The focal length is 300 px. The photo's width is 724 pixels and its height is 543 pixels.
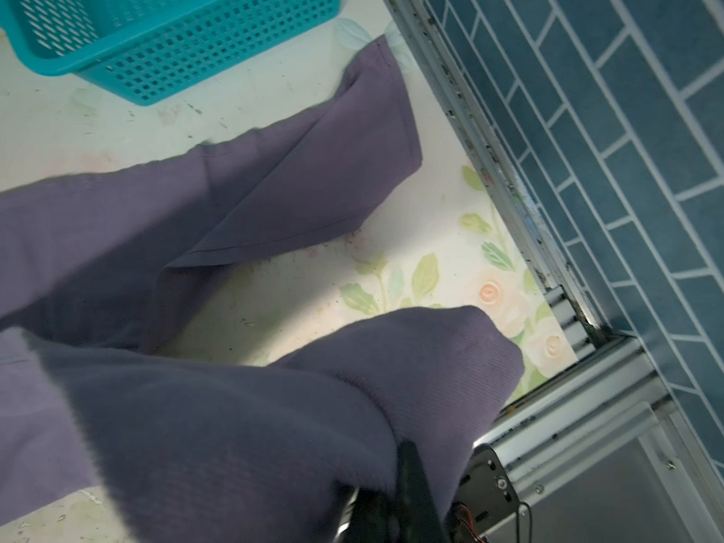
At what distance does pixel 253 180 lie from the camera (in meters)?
0.395

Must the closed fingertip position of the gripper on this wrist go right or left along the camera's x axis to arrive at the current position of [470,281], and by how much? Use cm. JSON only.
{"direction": "right", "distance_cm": 12.8}

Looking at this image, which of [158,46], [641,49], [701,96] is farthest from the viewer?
[158,46]

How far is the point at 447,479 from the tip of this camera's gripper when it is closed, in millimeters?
26

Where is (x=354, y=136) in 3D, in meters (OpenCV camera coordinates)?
(-0.006, -0.151, 0.376)

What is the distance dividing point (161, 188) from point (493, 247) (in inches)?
16.26

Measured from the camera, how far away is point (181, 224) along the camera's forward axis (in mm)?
390

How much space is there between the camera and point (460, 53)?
439mm

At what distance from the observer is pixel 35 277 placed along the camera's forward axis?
1.263ft

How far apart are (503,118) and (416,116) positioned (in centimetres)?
12.5

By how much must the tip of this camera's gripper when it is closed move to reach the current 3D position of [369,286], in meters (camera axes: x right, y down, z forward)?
(0.004, -0.035, 0.277)

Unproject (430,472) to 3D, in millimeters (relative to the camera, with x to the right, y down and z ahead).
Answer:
(22, 60, 95)

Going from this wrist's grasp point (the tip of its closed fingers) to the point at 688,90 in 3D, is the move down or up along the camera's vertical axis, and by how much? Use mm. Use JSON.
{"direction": "up", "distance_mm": 176}

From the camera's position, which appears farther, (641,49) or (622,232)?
(622,232)

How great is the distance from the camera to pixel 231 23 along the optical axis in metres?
0.359

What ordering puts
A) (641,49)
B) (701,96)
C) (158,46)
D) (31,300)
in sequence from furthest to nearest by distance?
(31,300) → (158,46) → (641,49) → (701,96)

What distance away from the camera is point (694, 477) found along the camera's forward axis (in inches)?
12.40

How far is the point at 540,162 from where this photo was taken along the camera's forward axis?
14.89 inches

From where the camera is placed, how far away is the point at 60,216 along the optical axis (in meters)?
0.400

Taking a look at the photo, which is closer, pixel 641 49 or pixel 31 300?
pixel 641 49

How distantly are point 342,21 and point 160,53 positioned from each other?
22.1 centimetres

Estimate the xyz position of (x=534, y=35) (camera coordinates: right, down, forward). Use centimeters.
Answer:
(18.0, -22.8, 30.7)

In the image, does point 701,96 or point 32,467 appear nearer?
point 701,96

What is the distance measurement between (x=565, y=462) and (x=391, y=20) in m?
0.564

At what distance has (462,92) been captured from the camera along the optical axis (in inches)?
17.93

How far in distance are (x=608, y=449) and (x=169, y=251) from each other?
22.06 inches

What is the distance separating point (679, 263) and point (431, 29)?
0.434 m
